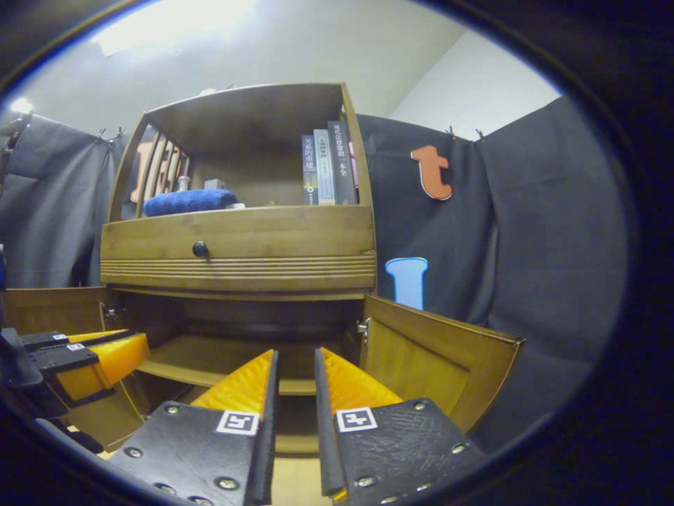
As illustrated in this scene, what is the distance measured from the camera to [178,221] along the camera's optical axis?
310 mm

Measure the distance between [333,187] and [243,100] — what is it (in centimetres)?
38.9

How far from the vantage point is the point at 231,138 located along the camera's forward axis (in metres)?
0.628

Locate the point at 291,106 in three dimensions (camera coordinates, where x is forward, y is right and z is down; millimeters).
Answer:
(507, -105, -477)

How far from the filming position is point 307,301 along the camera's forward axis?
64.5 cm

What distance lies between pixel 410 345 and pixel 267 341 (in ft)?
1.613

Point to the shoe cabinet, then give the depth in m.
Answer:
[236, 260], 0.318 m

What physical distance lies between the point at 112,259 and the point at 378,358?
0.518 meters

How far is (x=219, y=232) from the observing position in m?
0.320

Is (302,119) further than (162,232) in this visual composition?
Yes

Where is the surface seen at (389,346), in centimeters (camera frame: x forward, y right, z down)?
(26.2, 7.2, 13.3)

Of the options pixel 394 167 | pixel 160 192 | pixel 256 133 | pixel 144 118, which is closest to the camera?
pixel 144 118

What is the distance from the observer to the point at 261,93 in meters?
0.433

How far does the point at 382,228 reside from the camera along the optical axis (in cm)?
81.1

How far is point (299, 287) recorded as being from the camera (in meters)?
0.326

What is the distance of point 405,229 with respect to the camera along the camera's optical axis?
2.669 feet

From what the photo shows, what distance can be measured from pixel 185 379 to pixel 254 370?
394 mm
